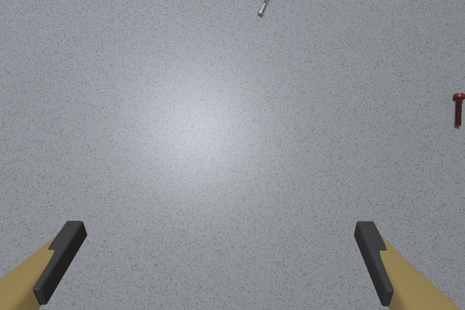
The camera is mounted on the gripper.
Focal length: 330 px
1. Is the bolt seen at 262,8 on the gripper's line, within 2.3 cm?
Nope
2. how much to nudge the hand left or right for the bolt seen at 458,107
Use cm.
24.6 cm to the right, more or less.
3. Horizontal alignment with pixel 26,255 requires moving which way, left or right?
Left, no doubt.
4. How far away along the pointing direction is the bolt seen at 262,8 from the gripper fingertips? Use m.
Roughly 0.335 m.
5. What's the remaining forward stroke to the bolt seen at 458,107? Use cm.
25.6 cm forward.
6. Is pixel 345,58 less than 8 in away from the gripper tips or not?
Nope
